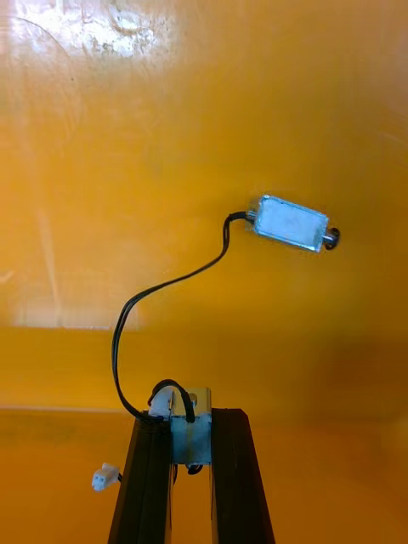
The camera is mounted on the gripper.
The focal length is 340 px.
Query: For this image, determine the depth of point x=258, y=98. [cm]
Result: 9.0 centimetres
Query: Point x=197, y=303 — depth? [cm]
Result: 12.4 centimetres
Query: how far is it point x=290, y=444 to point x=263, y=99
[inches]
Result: 5.6 inches
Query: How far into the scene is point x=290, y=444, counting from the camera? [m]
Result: 0.150 metres
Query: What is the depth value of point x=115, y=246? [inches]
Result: 4.4 inches
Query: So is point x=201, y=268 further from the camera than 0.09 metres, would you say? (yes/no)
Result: yes
